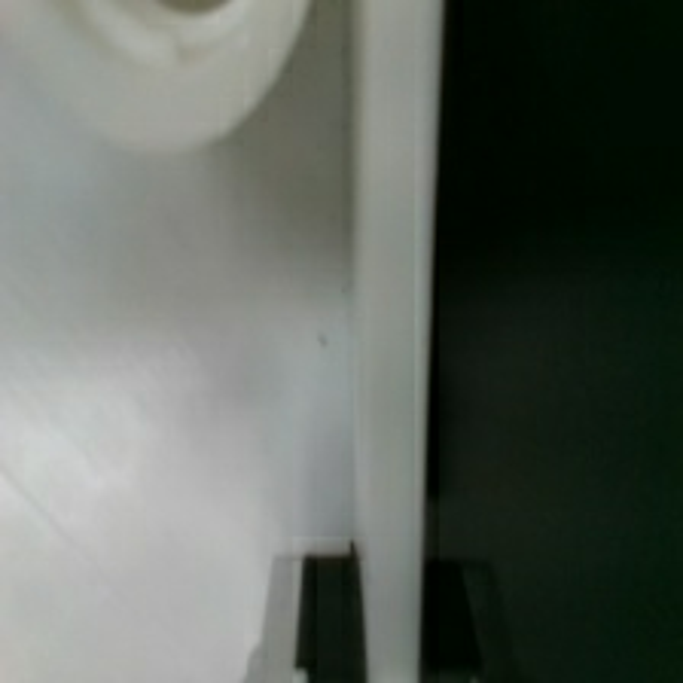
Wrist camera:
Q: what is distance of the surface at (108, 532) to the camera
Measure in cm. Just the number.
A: 10.2
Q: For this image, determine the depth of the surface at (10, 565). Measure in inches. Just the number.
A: 4.1
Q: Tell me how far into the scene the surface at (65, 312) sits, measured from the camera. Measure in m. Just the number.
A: 0.090
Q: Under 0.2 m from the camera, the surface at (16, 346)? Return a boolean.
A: true
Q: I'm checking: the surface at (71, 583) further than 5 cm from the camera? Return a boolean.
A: true
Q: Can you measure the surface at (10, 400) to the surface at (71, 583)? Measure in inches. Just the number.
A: 1.0
